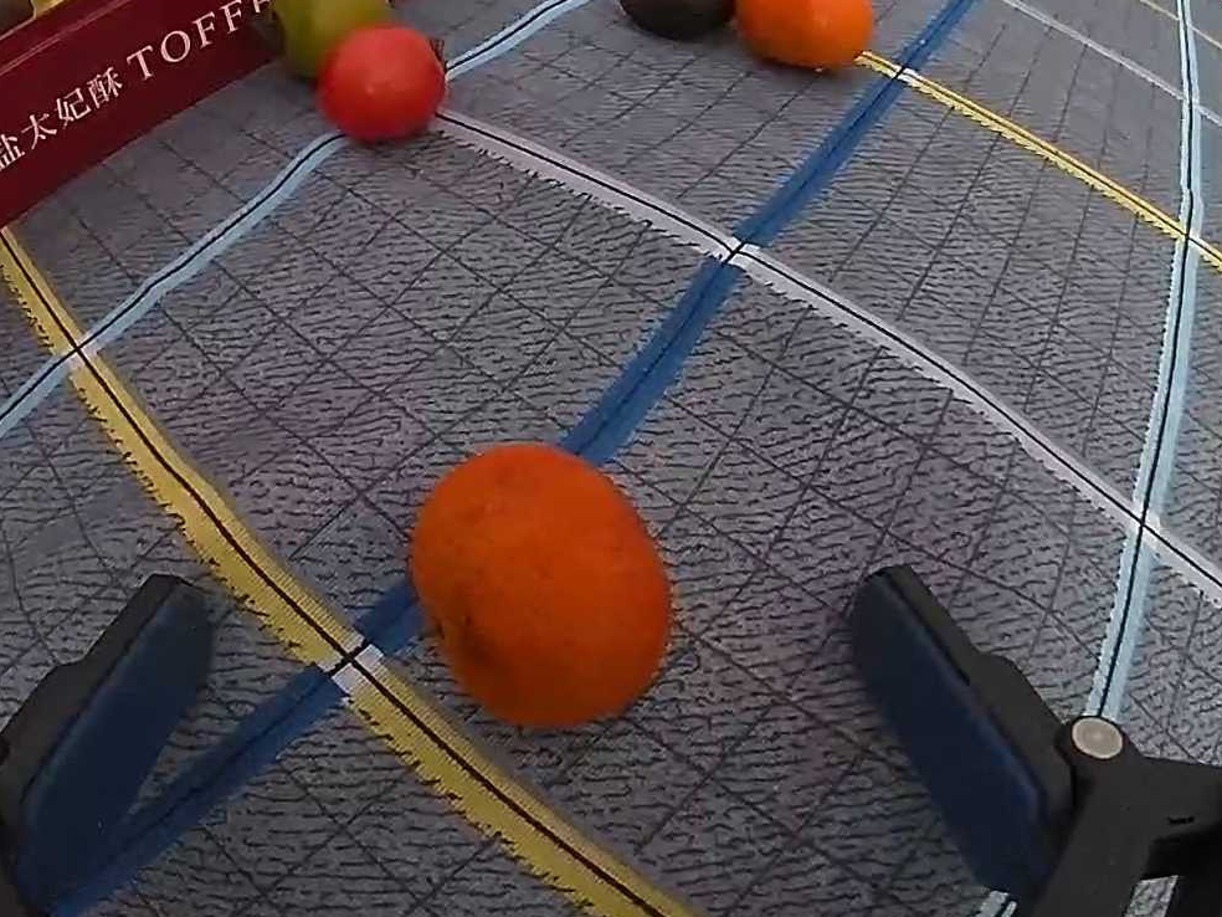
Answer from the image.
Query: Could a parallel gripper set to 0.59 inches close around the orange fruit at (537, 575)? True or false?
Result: False.
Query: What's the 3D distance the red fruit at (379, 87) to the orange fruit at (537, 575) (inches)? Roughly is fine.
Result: 5
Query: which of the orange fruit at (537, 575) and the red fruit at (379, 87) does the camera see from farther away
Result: red fruit
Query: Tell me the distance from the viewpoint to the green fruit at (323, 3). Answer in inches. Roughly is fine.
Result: 7
